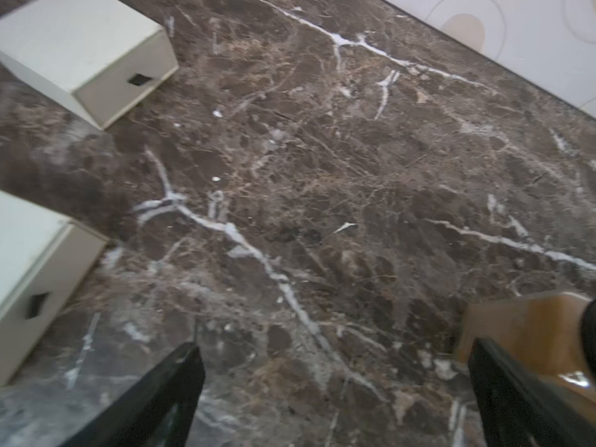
[INFO] tool tip to the jar at (587, 357) along axis: 1.1 cm
[INFO] offset from gripper axis to the jar at (587, 357): 9.9 cm right and 1.6 cm down
